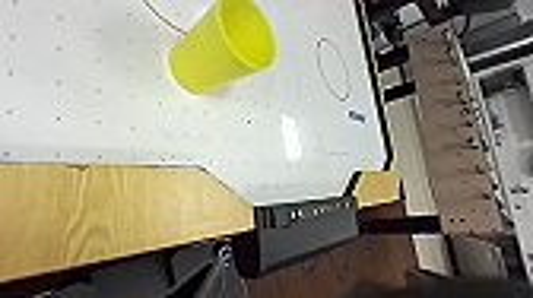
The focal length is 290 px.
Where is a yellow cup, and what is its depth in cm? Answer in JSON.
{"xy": [226, 49], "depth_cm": 22.6}
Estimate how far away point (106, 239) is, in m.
0.187
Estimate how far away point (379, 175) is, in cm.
56.6
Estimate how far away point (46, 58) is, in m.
0.200
